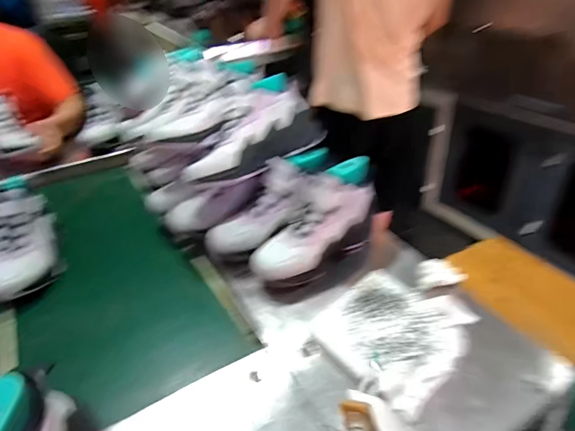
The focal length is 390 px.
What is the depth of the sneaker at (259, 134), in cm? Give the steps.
Edge pixels: (185, 179), (311, 111)
True size parallel to the image plane: about 24.1 cm
Size in the image = sqrt((311 - 185)^2 + (179 - 111)^2) = 143 px
Depth = focal length * true size / size in the image = 390 * 24.1 / 143 = 65.7 cm
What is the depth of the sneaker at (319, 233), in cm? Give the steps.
Edge pixels: (252, 272), (372, 184)
True size parallel to the image plane: about 23.9 cm
Size in the image = sqrt((372 - 252)^2 + (272 - 184)^2) = 149 px
Depth = focal length * true size / size in the image = 390 * 23.9 / 149 = 62.6 cm
